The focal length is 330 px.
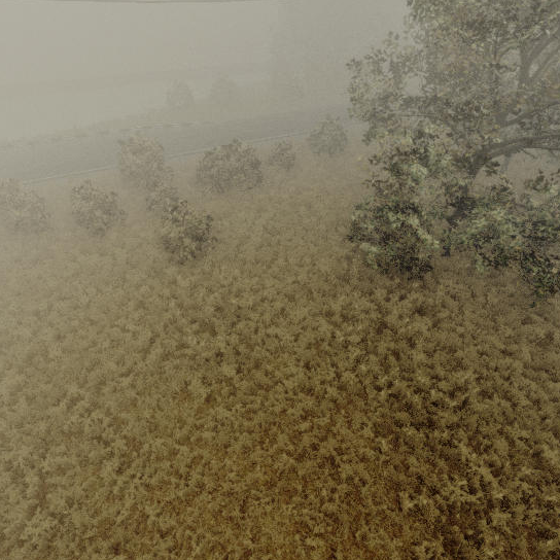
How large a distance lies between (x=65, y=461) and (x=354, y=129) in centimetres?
3336

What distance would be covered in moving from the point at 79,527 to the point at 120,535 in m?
1.22

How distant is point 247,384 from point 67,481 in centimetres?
577

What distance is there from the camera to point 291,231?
18616 millimetres

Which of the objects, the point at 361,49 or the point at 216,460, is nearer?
the point at 216,460

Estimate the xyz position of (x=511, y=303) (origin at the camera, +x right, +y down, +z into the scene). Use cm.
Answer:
(961, 90, 1444)

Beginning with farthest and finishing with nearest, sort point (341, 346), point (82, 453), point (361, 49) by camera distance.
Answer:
1. point (361, 49)
2. point (341, 346)
3. point (82, 453)

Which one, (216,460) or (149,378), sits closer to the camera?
(216,460)

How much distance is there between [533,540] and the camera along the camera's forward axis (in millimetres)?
8779

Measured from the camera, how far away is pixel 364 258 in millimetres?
16484

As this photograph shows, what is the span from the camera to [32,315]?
13.6 meters

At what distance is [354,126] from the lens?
108 feet

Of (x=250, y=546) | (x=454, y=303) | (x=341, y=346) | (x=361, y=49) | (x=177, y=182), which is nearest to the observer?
(x=250, y=546)

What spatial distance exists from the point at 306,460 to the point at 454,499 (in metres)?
3.92

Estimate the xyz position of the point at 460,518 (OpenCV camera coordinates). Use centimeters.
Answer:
(465, 613, 924)

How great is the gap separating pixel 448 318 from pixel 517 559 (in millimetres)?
7512

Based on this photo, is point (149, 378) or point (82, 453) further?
point (149, 378)

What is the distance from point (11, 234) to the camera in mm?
17845

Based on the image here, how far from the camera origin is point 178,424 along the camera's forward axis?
10547 mm
